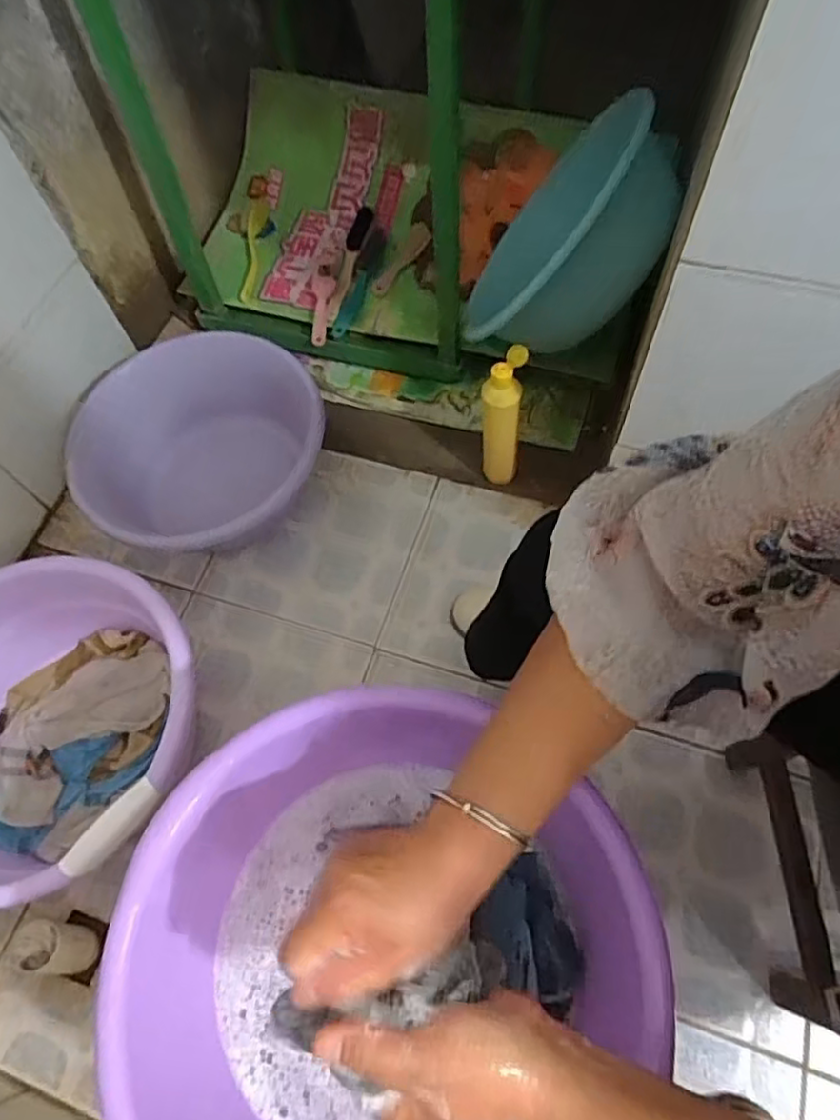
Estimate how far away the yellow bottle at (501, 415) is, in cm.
91.3
